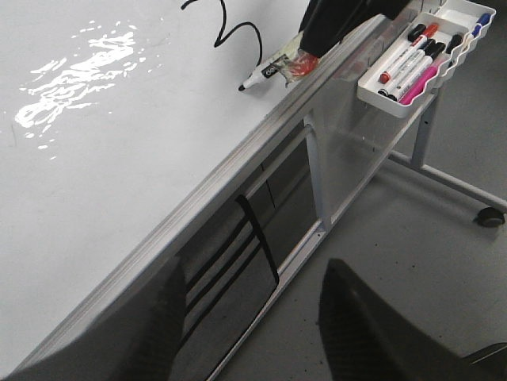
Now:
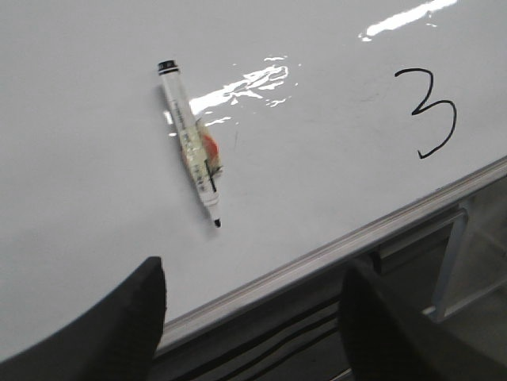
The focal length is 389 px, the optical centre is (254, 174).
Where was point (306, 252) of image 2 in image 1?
[153, 227]
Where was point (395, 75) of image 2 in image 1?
[182, 8]
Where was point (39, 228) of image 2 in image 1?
out of view
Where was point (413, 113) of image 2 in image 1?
[215, 45]
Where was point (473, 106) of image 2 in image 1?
[273, 22]
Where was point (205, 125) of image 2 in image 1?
out of view
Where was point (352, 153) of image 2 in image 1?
[165, 107]
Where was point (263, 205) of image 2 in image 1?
[80, 196]
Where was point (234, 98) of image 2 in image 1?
out of view
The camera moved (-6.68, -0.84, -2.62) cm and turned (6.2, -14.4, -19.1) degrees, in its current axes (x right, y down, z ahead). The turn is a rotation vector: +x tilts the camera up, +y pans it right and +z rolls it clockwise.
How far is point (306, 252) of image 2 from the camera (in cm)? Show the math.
Same point in image 1: (153, 227)
Lens distortion: small
Corrected for the turn = (153, 227) rotated by (-6.2, 14.4, 19.1) degrees = (232, 248)
Shift in x = 232 - 306 = -74 px
Pixels from centre = 232 - 254 = -22 px
Depth = (focal length · move right - pixels from centre · move ahead) / shift = (389 · (-6.68) - (-22) · (-2.62)) / (-74) = (-2598.52 - 57.64) / (-74) = -2656.16 / (-74) = 35.9 cm
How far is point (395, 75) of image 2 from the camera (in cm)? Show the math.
Same point in image 1: (182, 8)
Lens distortion: small
Corrected for the turn = (182, 8) rotated by (-6.2, 14.4, 19.1) degrees = (329, 57)
Shift in x = 329 - 395 = -66 px
Pixels from centre = 329 - 254 = 75 px
Depth = (focal length · move right - pixels from centre · move ahead) / shift = (389 · (-6.68) - 75 · (-2.62)) / (-66) = (-2598.52 - (-196.5)) / (-66) = -2402.02 / (-66) = 36.4 cm
